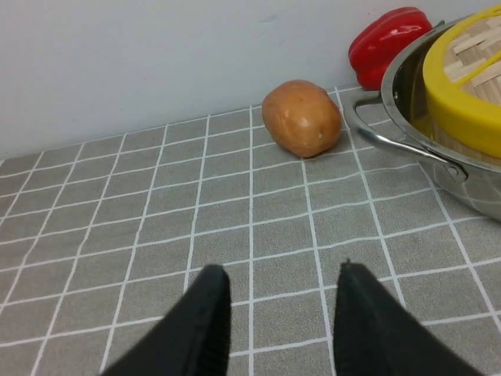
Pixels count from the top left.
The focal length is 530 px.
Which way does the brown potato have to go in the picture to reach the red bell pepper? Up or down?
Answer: Up
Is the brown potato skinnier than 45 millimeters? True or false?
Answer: False
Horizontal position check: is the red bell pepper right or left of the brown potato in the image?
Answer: Right
